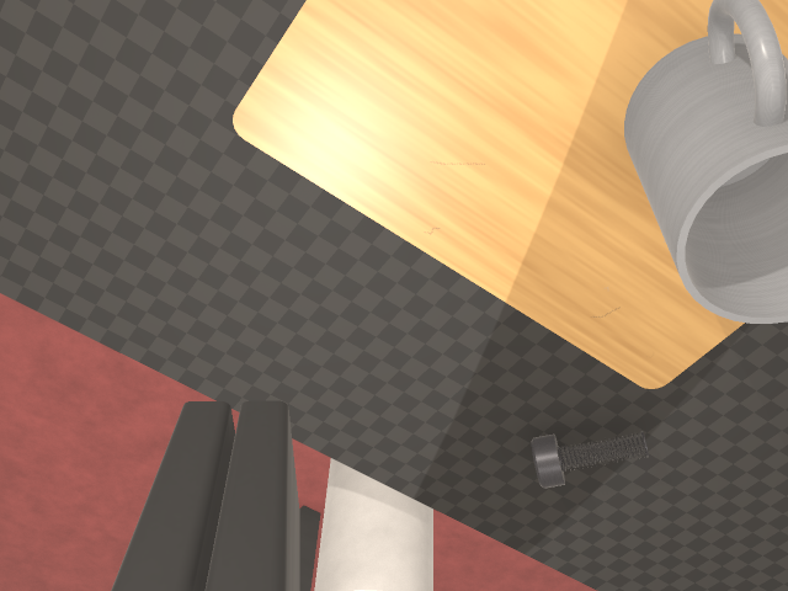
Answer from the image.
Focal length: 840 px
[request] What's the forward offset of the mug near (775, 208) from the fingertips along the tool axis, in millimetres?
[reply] 252 millimetres
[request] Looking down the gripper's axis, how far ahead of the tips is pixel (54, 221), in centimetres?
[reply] 30.3 centimetres
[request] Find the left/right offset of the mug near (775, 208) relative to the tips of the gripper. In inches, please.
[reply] 7.4 inches to the right
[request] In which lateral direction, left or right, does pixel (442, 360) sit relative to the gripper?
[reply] Right
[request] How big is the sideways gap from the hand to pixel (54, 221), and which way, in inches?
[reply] 6.1 inches to the left
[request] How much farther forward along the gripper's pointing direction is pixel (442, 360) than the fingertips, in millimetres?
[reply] 295 millimetres
